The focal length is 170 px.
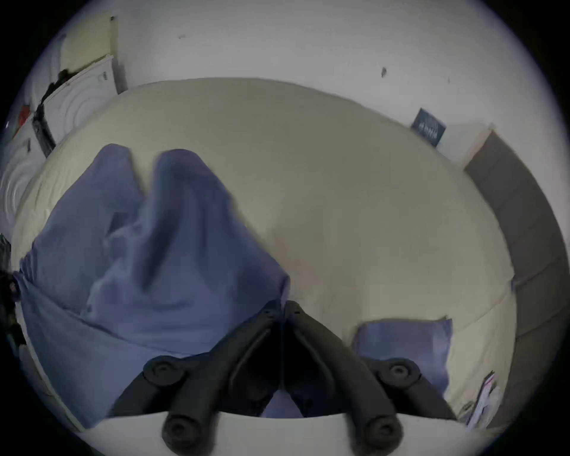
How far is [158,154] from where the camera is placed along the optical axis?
0.181 m

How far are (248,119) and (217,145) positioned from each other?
0.108 metres

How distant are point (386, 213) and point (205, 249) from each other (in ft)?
0.713

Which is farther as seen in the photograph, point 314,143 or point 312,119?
point 312,119

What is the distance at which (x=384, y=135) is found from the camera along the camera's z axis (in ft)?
1.243

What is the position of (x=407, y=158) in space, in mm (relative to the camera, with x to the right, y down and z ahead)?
(314, -179, 332)

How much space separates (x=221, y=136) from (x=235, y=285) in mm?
213

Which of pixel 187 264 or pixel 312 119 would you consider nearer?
pixel 187 264

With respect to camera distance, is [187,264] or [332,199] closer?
[187,264]

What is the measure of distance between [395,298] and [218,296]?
0.554 ft

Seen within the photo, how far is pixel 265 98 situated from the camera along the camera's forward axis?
357 millimetres

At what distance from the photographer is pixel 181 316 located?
0.118m

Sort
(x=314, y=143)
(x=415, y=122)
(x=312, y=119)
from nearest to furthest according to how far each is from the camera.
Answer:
(x=314, y=143) → (x=312, y=119) → (x=415, y=122)

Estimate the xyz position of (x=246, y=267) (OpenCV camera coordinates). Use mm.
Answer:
(-33, 33, 140)

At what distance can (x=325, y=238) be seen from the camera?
0.159 metres

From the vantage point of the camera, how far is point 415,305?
13.6cm

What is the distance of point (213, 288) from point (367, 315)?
137mm

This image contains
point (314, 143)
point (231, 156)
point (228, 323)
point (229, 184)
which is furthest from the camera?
point (314, 143)

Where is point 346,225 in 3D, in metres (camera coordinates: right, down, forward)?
(0.065, -0.003, 0.172)

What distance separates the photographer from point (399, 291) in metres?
0.142

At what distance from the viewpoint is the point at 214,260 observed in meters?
0.141

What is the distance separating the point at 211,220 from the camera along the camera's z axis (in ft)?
0.513

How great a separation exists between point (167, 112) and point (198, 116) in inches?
4.31
